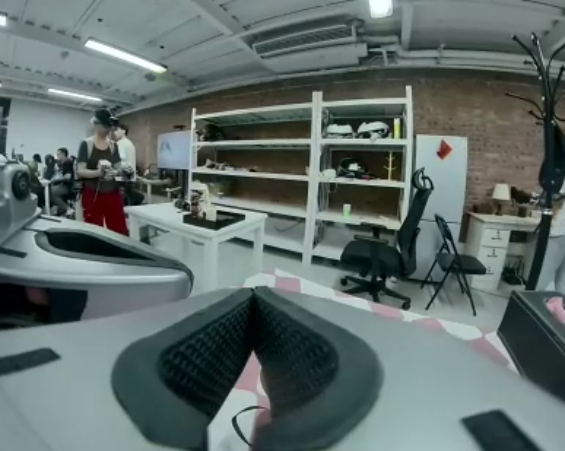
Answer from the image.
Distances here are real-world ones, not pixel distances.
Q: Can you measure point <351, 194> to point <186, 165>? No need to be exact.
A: The distance is about 2.8 metres.
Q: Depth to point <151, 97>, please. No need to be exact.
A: Estimated at 4.2 metres.
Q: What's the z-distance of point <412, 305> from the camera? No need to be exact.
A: Point <412, 305> sits about 1.9 metres away.
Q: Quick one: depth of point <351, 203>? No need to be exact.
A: 2.9 metres.
